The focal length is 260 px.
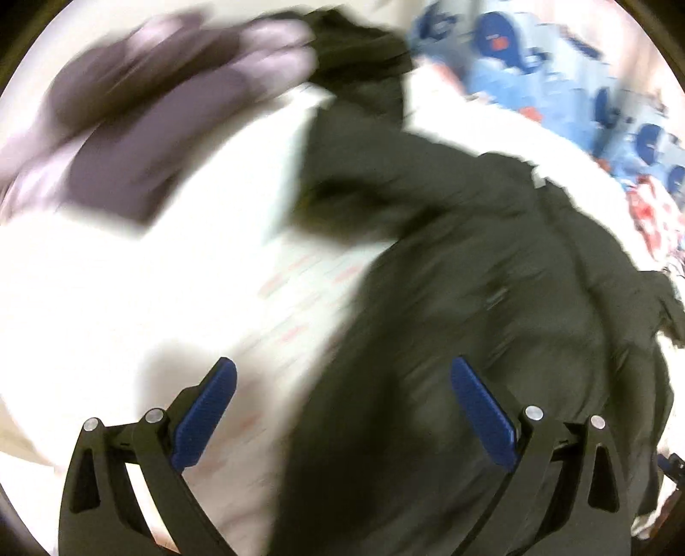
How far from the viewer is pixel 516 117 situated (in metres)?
0.630

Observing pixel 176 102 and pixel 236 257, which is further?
pixel 236 257

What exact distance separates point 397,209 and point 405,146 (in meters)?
0.078

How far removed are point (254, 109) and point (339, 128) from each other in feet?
0.431

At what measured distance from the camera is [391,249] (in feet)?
0.819

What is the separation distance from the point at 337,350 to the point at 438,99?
755 millimetres

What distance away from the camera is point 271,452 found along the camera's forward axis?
0.159 meters

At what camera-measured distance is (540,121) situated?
62.7 cm

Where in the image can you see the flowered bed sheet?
(150, 291)

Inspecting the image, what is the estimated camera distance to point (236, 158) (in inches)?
8.79

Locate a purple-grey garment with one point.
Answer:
[128,119]

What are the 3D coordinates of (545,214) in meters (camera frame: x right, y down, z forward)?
(0.349, -0.124, 0.347)

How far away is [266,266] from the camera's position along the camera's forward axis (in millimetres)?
238

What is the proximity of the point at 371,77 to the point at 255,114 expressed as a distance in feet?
1.214

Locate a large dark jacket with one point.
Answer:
(492, 278)

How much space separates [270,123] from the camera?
27.0 cm

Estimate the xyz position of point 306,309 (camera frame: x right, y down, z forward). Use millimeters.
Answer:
(-33, 20, 231)

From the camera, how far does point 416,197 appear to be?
0.760ft

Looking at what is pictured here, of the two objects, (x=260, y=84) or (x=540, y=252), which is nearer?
(x=260, y=84)
